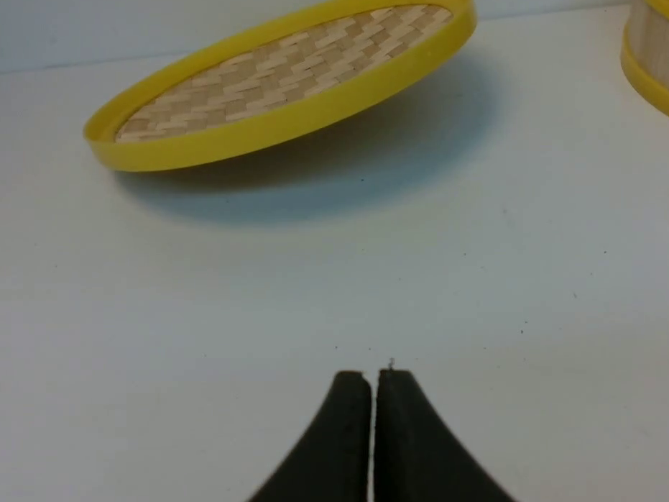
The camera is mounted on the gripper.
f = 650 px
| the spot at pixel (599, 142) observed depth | 39.9 centimeters |
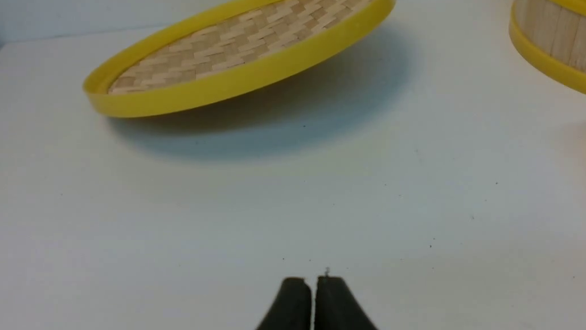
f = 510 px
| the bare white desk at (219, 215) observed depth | 32.8 centimeters |
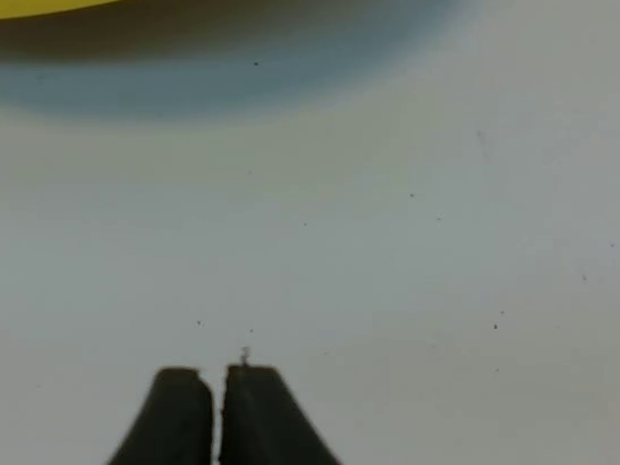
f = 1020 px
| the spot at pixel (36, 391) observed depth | 27.5 centimeters |
